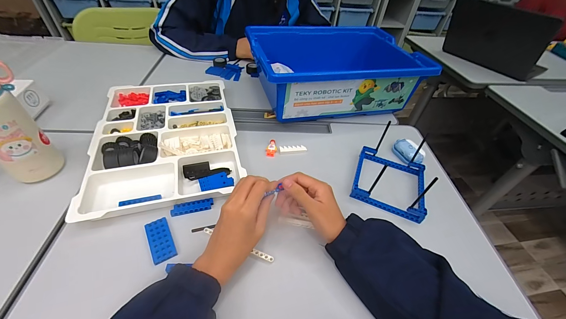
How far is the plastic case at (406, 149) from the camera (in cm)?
53.7
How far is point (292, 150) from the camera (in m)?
0.52
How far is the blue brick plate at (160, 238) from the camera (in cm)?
36.8
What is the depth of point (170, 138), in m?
0.50
